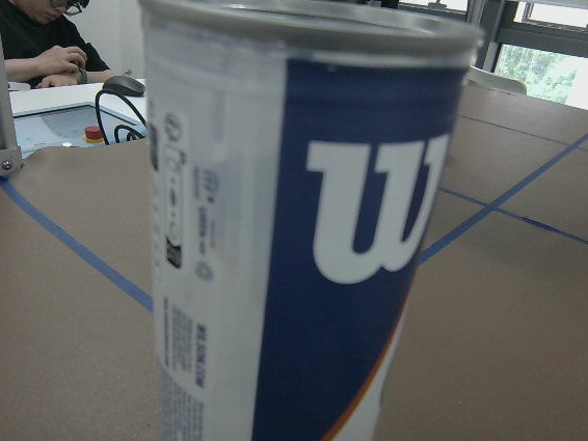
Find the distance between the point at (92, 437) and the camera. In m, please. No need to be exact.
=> That's 0.24 m.
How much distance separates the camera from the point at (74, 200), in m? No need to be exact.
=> 0.46 m or so.
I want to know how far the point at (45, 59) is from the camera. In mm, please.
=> Estimated at 1320 mm.
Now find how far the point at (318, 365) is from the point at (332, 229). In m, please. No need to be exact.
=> It comes to 0.04 m.
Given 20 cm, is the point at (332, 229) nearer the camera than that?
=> Yes
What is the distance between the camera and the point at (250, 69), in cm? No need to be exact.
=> Its depth is about 8 cm.
